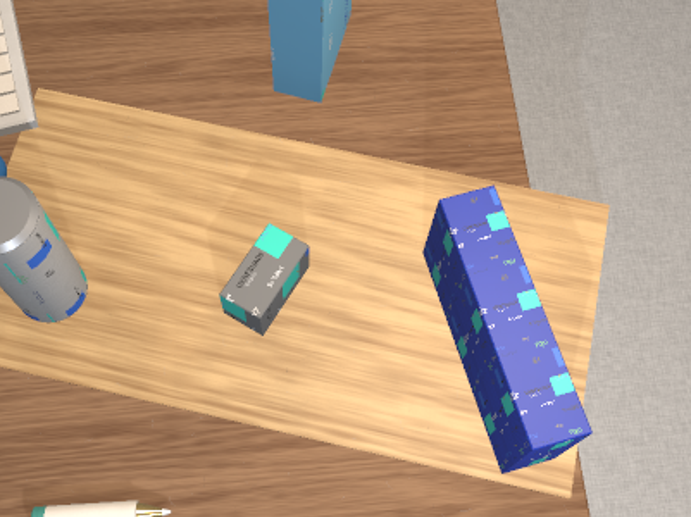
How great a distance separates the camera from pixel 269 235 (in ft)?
2.067

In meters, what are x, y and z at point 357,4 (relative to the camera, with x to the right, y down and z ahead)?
(0.010, -0.215, 0.762)

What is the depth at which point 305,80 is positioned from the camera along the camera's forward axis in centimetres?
69.8

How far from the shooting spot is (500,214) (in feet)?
1.927

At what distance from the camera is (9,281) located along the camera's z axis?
22.04 inches

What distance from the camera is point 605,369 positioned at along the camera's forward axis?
1.279 meters

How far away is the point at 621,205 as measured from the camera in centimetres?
138.4

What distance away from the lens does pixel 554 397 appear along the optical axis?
1.771 feet

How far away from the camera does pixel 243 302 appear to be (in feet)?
1.999

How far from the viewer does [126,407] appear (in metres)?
0.618
